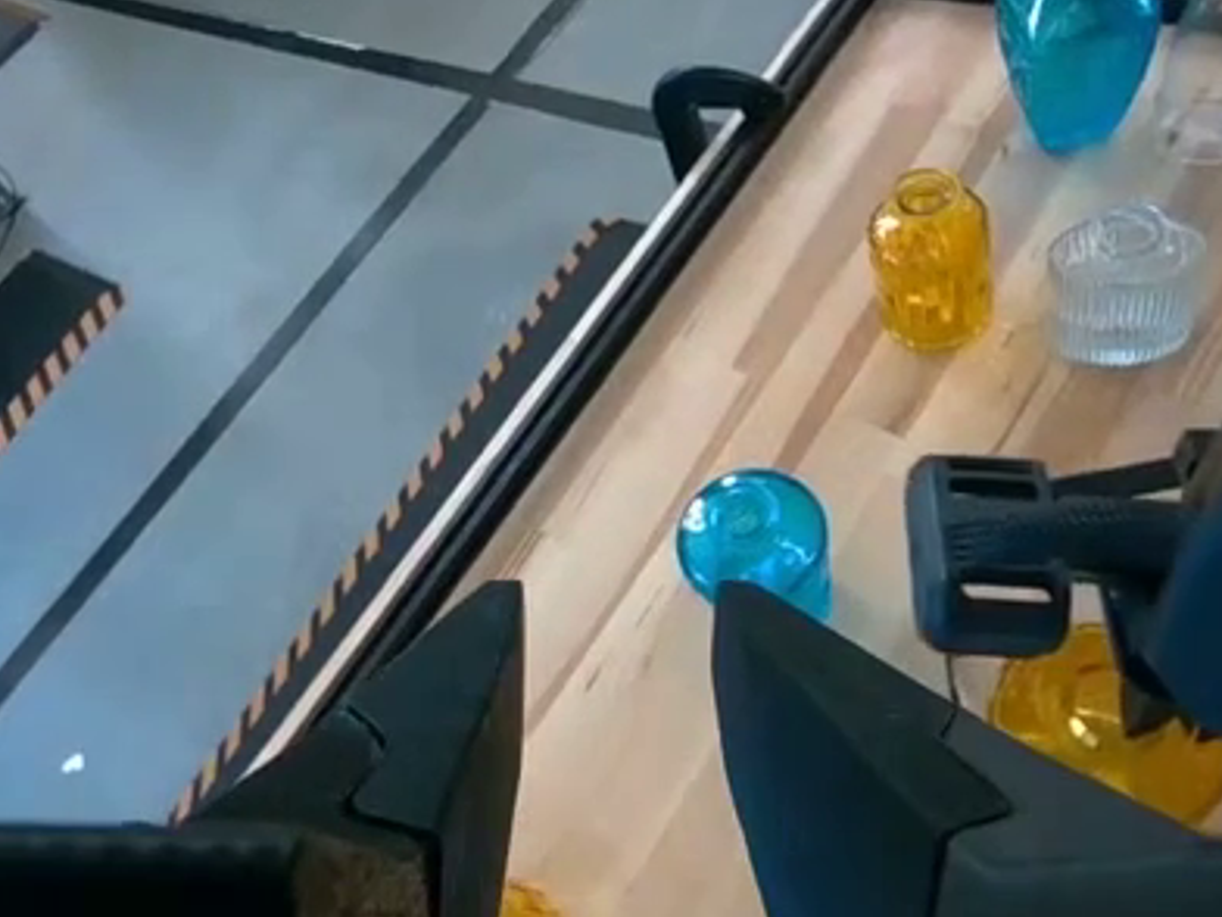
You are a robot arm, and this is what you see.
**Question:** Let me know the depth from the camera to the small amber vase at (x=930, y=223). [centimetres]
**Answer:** 50.8 centimetres.

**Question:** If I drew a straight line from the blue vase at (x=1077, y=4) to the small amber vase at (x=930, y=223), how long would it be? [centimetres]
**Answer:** 15.4 centimetres.

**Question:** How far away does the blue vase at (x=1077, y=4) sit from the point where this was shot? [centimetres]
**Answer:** 53.3 centimetres.

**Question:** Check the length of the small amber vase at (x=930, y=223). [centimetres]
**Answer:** 10.1 centimetres.

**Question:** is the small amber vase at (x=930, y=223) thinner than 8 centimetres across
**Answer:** Yep.

